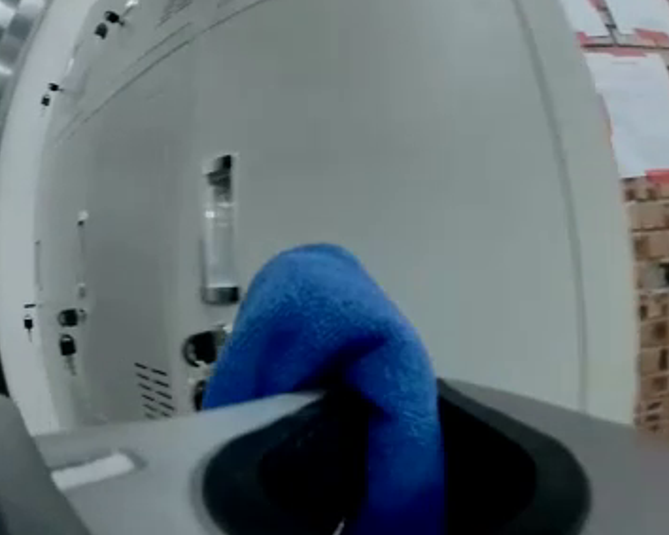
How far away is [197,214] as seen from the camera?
223 millimetres

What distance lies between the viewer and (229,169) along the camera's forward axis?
20.6 centimetres

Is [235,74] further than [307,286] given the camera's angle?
Yes

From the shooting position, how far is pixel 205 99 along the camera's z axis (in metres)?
0.221

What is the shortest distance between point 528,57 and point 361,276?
154mm

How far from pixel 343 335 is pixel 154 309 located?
23.9 centimetres

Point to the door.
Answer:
(401,155)

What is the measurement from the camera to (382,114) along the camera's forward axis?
0.498 feet

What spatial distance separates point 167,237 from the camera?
242mm

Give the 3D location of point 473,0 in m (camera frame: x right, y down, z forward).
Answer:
(0.079, -0.169, 0.120)

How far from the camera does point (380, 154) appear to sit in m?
0.153

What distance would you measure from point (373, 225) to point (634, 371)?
16.6cm

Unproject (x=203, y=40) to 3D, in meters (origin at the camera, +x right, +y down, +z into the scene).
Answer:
(-0.141, -0.214, 0.228)

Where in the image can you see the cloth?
(344, 380)

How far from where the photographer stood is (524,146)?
4.60 inches

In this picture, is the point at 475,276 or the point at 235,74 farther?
the point at 235,74

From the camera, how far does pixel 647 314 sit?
1.148 ft

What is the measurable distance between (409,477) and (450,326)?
7.9 cm

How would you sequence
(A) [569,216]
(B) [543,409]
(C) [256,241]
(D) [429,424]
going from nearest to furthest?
(B) [543,409] → (D) [429,424] → (A) [569,216] → (C) [256,241]
